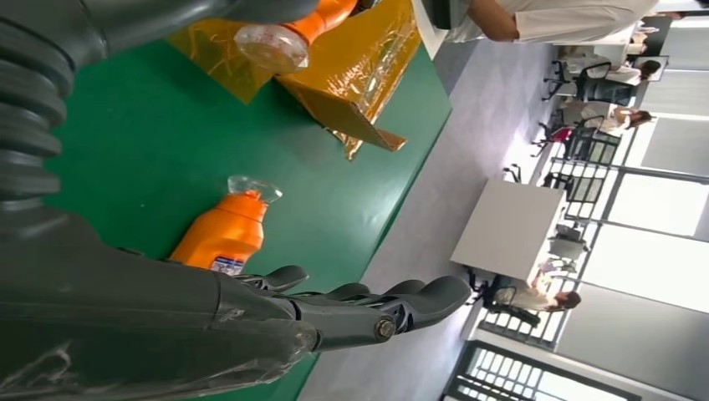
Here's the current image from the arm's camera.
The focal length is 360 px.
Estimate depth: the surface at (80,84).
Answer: approx. 264 millimeters
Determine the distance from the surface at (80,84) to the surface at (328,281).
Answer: approx. 384 millimeters
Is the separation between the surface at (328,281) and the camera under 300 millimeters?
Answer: no
